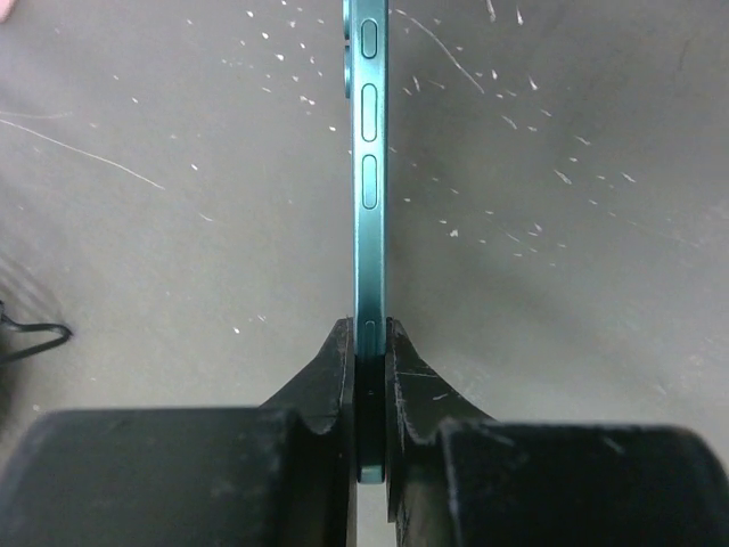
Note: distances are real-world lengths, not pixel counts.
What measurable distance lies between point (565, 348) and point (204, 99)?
7.19 inches

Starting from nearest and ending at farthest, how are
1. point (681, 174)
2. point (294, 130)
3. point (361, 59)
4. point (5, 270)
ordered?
point (361, 59) → point (681, 174) → point (294, 130) → point (5, 270)

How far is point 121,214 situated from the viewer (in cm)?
22.7

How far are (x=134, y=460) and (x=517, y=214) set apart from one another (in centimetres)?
14.7

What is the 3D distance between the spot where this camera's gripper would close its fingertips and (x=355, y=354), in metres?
0.041

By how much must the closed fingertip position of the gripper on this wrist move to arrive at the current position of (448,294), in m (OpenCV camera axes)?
(0.029, -0.011, 0.020)

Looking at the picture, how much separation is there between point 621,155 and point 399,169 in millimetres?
75

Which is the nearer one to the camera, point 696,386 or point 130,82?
point 696,386

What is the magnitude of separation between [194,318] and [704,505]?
0.712 ft

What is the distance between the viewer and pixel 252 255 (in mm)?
200

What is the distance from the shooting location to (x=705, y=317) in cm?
14.0

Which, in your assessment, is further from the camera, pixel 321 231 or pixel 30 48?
pixel 30 48

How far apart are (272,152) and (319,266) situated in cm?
5.3

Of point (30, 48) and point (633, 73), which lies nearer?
point (633, 73)

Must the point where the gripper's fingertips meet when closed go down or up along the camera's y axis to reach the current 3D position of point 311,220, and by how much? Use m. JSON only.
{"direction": "up", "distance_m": 0.042}

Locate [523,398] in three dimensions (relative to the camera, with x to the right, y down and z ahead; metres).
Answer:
(0.057, 0.046, 0.165)

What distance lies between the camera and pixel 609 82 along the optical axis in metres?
0.141

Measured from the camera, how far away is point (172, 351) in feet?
0.741

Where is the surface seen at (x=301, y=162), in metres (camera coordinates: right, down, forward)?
(-0.029, -0.047, 0.185)

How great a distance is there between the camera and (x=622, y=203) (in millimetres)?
144

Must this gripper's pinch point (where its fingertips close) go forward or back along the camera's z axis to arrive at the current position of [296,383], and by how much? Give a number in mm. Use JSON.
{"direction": "back", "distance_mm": 57}

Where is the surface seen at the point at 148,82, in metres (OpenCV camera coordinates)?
(-0.105, -0.091, 0.209)

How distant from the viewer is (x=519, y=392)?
0.165 metres

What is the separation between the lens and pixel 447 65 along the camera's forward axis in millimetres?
159

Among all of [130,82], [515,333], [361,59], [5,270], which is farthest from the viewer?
[5,270]

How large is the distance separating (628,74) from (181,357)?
0.222m

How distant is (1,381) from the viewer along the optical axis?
0.919 feet
